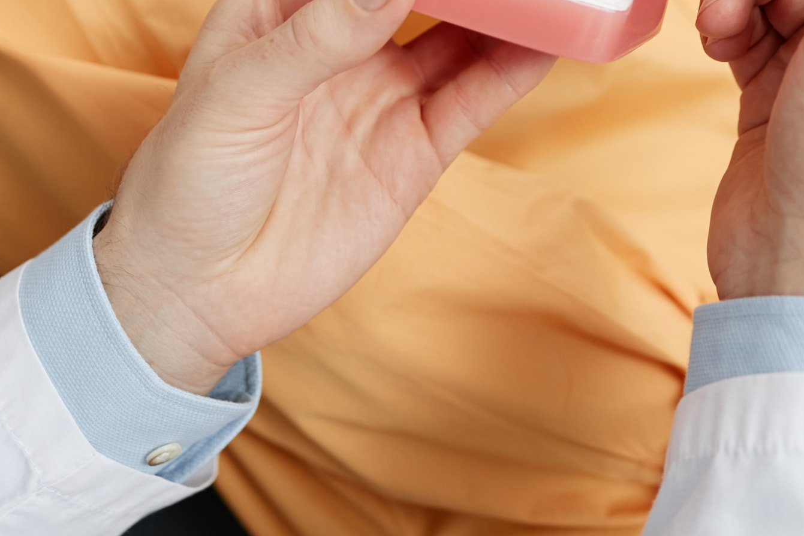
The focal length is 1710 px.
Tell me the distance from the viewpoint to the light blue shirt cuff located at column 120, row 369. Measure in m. About 0.58 m.
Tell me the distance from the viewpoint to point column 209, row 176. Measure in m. About 0.55 m.
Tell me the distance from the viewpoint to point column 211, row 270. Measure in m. About 0.58 m.
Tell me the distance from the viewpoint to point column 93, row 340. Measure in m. About 0.58 m.
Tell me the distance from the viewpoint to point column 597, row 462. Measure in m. About 0.64 m.
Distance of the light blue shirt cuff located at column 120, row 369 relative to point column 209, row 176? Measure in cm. Somewhere around 8 cm.
